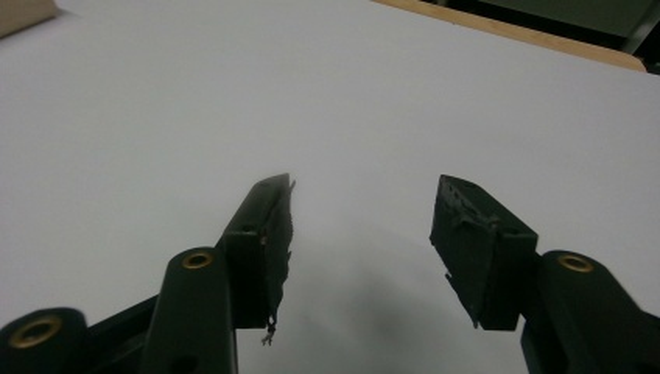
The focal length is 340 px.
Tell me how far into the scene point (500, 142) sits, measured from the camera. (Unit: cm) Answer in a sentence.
Along the camera's viewing axis, point (500, 142) is 22.8 centimeters out.
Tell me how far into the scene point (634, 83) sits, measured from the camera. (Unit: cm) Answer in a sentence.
Along the camera's viewing axis, point (634, 83) is 29.7 centimeters out.
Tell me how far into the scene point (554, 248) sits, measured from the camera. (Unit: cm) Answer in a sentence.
Along the camera's viewing axis, point (554, 248) is 17.5 centimeters out.
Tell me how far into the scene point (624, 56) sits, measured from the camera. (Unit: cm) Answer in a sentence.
Along the camera's viewing axis, point (624, 56) is 36.7 centimeters out.
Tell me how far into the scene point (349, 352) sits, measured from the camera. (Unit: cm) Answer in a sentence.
Along the camera's viewing axis, point (349, 352) is 13.6 centimeters out.
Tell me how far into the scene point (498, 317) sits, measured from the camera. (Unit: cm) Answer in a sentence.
Along the camera's viewing axis, point (498, 317) is 7.7 centimeters out.
